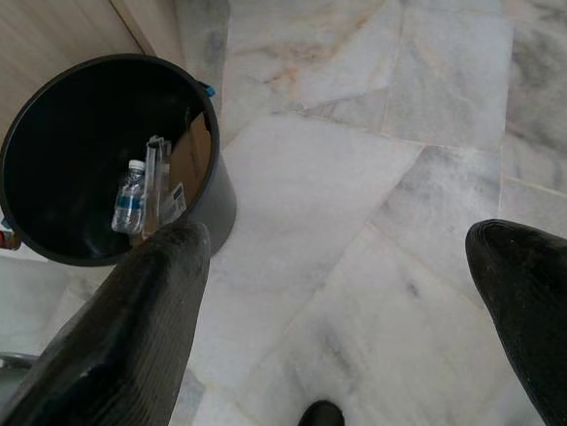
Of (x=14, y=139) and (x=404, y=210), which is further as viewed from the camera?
(x=404, y=210)

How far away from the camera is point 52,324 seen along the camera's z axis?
2.358ft

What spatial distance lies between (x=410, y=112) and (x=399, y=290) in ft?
1.12

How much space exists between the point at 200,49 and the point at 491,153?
0.63m

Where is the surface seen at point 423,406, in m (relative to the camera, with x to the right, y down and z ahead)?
(0.219, 0.301, 0.617)

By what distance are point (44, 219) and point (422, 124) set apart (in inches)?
26.03

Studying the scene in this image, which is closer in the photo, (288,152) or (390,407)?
(390,407)

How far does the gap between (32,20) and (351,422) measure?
735 millimetres

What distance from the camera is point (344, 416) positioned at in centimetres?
62.1

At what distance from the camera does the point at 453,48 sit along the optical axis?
0.79 metres

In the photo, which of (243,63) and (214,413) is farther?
(243,63)

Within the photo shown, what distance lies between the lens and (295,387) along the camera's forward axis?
0.64m

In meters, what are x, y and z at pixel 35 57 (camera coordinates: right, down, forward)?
(-0.362, -0.226, 0.562)

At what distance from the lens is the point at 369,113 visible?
30.19 inches

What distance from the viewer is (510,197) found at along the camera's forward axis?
0.70 metres

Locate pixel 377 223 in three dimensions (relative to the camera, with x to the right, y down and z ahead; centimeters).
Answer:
(16.7, 1.9, 70.5)

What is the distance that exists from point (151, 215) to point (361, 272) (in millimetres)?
382

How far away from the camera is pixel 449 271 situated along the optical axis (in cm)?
67.1

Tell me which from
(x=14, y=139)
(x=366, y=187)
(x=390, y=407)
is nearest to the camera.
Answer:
(x=14, y=139)

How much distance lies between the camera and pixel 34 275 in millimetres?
744

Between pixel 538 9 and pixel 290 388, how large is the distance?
0.89m

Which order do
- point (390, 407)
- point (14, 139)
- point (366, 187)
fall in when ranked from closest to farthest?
1. point (14, 139)
2. point (390, 407)
3. point (366, 187)

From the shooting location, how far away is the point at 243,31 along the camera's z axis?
85.0 cm
